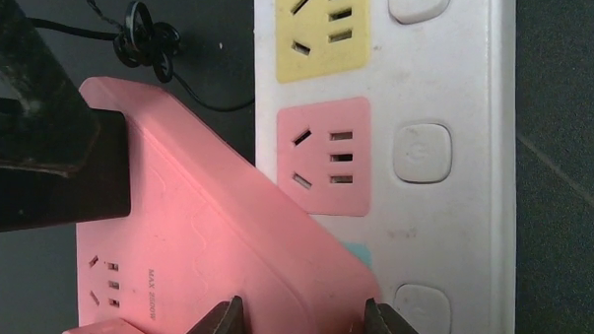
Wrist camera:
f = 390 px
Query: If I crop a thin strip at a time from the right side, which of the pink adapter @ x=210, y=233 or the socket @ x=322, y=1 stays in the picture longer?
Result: The pink adapter
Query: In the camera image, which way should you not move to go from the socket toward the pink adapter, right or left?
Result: Right
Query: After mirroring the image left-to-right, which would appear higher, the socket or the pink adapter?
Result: The socket
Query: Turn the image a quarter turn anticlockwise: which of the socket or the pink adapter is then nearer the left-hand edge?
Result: The socket
